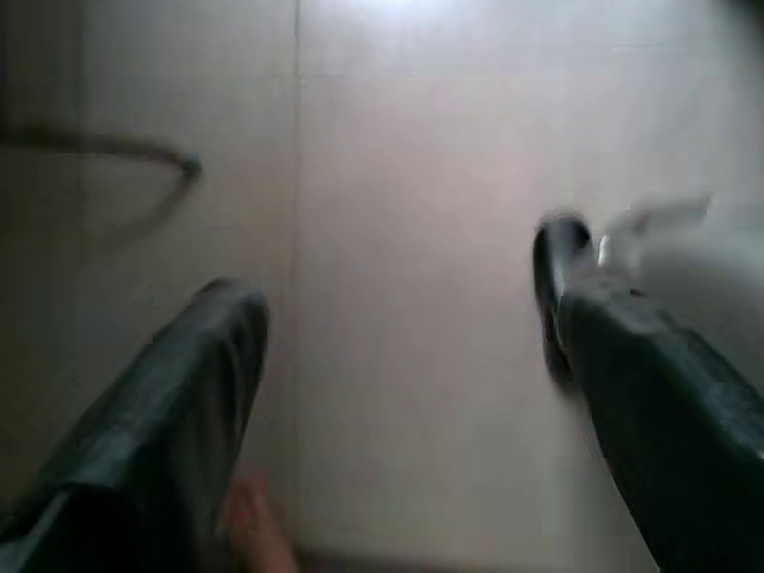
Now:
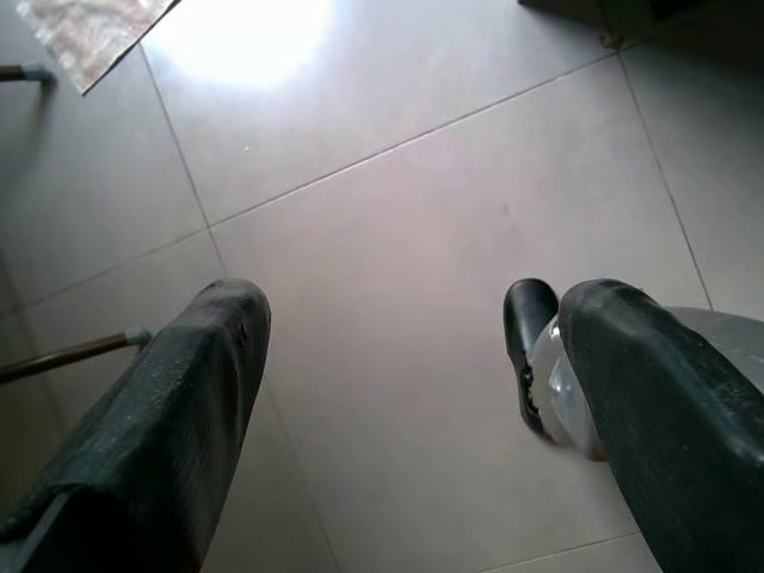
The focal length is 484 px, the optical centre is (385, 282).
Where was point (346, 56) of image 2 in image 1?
out of view
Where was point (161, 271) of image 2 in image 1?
[235, 105]
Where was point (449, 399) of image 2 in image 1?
[466, 323]
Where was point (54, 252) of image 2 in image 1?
[135, 52]
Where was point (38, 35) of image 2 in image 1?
out of view
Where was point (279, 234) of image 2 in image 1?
[364, 108]
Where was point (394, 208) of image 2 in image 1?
[485, 122]
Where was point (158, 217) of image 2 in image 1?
[251, 51]
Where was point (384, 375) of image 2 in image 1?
[414, 279]
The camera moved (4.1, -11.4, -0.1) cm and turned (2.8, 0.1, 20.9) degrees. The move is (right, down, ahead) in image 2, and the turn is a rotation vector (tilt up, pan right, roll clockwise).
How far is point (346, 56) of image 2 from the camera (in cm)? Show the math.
Match in image 1: out of view, so can't triangulate
Depth by eye ≈ 63.6 cm
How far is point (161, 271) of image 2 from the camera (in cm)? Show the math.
Match in image 1: (235, 105)
Lens distortion: small
Without the rotation = (235, 105) rotated by (-2.8, -0.1, -20.9) degrees = (188, 195)
Parallax in y = 195 − 271 = -76 px
Pixels from centre = 195 − 282 = -87 px
Depth = (focal length × move down − pixels from centre × move ahead) ÷ parallax = (484 × (-11.4) − (-87) × (-0.1)) ÷ (-76) = (-5517.6 − 8.7) ÷ (-76) = -5526.3 ÷ (-76) = 72.7 cm
